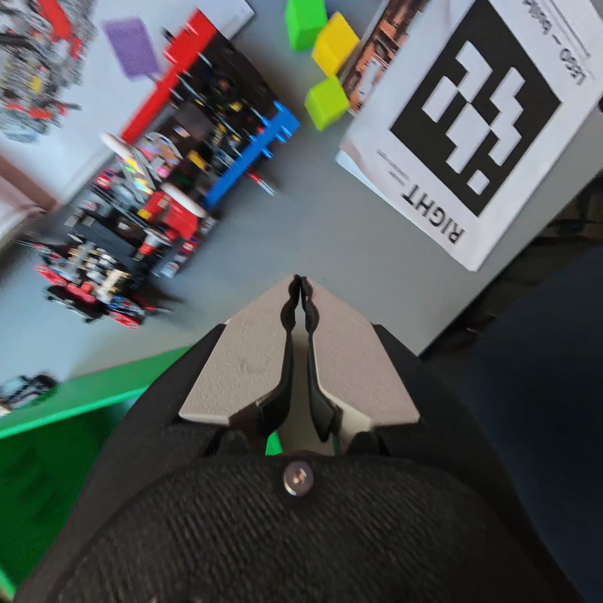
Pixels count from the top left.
How far away from the viewer does pixel (441, 405) sit, in cm?
Answer:
6.8
How much more remote from the camera is pixel (51, 323) than pixel (330, 403), in cm?
Answer:
17.4
which of pixel (158, 430) and pixel (225, 25) does the camera see from farther away
Answer:
pixel (225, 25)
What depth would a depth sensor at the camera report for pixel (485, 258), in cm?
Answer:
31.3
Compute the depth of pixel (480, 164) in camera coordinates. Report lengths in cm.
Answer:
28.4
Distance from pixel (158, 430) to pixel (441, 405), in cm?
Answer:
7.3
